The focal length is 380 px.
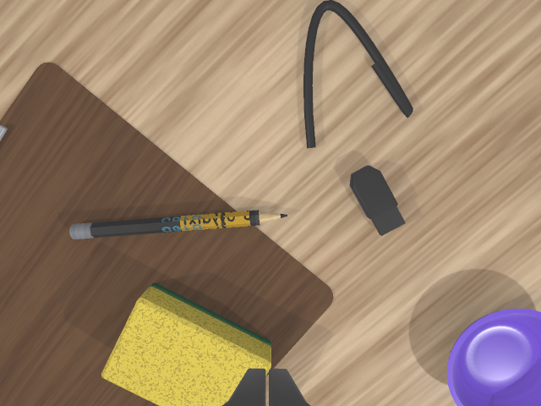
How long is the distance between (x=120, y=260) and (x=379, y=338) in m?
0.177

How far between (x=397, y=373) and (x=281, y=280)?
100mm

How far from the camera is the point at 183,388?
22.4cm

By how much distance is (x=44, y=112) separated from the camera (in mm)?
231

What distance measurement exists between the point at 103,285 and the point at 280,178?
13.5 centimetres

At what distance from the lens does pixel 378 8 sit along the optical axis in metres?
0.224

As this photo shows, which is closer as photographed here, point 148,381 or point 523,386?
point 148,381

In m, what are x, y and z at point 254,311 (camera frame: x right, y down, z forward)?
(-0.011, 0.071, 0.248)

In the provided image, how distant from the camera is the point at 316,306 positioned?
9.72 inches

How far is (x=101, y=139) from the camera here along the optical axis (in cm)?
23.3

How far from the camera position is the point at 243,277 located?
0.245m

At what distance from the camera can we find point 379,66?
0.223 metres

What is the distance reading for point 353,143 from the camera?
0.234m

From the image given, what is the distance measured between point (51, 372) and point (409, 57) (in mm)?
308

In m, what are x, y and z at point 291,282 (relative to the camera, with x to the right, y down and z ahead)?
(0.013, 0.051, 0.245)
